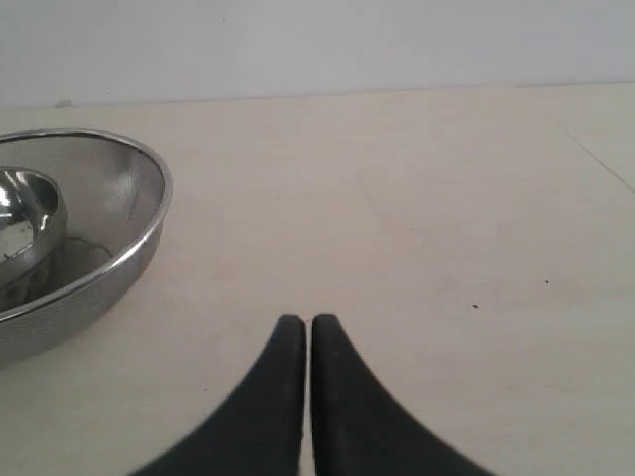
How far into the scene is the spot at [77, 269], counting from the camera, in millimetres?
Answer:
371 millimetres
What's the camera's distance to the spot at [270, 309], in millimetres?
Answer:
349 millimetres
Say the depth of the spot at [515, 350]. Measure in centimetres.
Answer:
32.3 centimetres
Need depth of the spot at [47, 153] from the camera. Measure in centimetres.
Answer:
40.2 centimetres
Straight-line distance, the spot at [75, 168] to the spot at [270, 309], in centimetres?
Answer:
20.1 centimetres
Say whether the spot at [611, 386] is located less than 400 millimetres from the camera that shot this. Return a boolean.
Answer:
true
